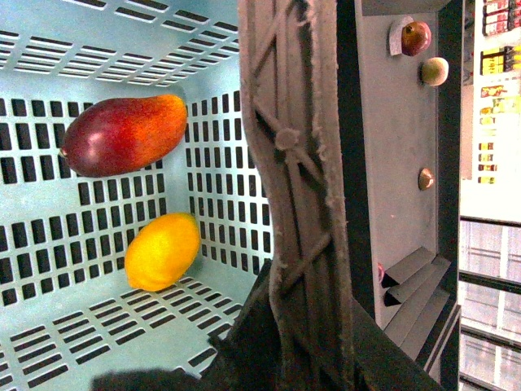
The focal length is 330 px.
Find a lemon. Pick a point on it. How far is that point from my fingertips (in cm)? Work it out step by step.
Where the fingertips would meet: pixel (292, 258), depth ≈ 10.2 cm
Lemon: pixel (164, 252), depth ≈ 32.0 cm
Forward = object depth - fingertip depth = 32.0 - 10.2 = 21.8 cm
Right of the fingertips ≈ -10.5 cm
Down from the fingertips ≈ 3.3 cm
Straight-line distance = √(forward² + right² + down²) = √(21.8² + (-10.5)² + 3.3²) = 24.4 cm
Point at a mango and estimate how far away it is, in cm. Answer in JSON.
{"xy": [123, 134], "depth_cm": 27.0}
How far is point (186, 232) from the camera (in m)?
0.347
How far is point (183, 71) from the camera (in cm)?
30.0
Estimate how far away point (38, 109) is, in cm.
26.9
